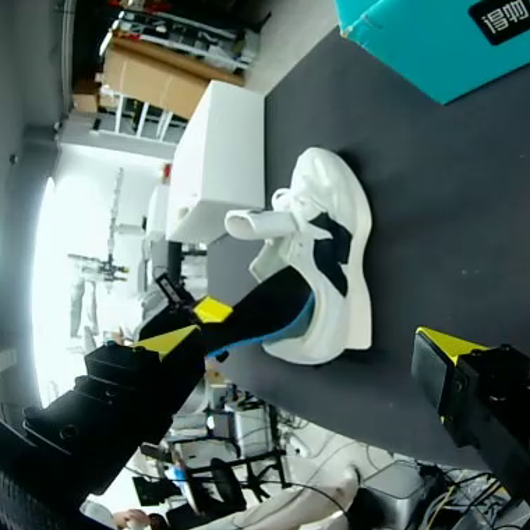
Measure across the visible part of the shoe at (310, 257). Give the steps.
True size ≈ 21.3 cm
Edge pixels: (289, 187), (340, 352)
Size in pixels = √((340 - 289)² + (352 - 187)²) = 173 px
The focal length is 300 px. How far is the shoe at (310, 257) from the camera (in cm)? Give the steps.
Depth = focal length · true size / size in pixels = 300 · 21.3 / 173 = 36.9 cm
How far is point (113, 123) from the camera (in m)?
4.176
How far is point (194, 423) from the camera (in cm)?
171.1
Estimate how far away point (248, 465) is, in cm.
179.1
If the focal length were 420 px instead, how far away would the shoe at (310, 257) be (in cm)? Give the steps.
Depth = focal length · true size / size in pixels = 420 · 21.3 / 173 = 51.7 cm
